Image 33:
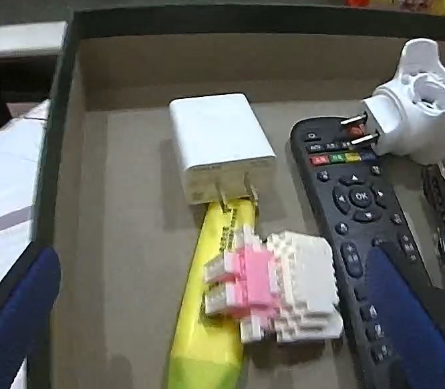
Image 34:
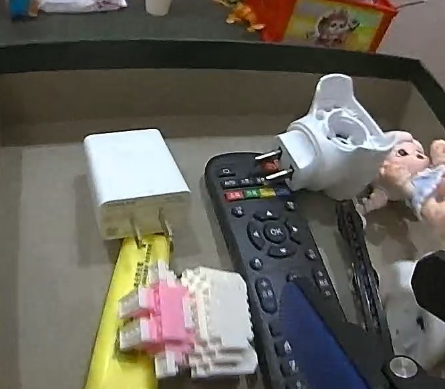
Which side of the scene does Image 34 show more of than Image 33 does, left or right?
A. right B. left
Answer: A. right
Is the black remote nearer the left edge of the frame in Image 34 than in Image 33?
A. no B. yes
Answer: B. yes
